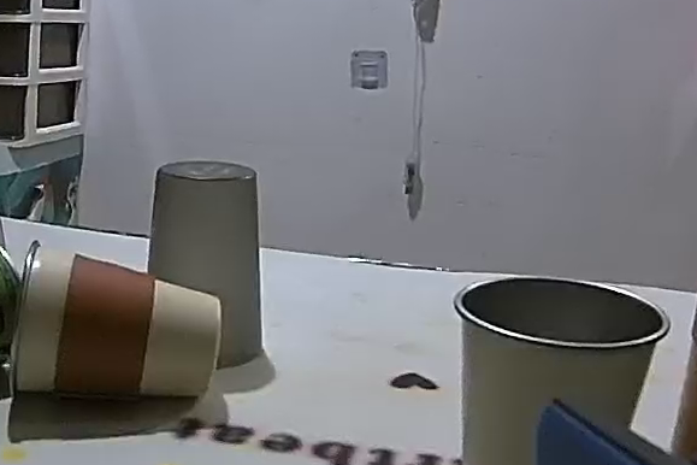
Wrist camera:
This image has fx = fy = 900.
The real-world width of the beige metal cup at (104, 327) is close to 68 mm.
The white paper cup at (598, 359) lies at roughly 289 mm from the camera.
The maximum extent of the beige metal cup at (104, 327) is roughly 103 mm.
A straight line from the beige metal cup at (104, 327) to the white paper cup at (598, 359) would be 248 mm long.
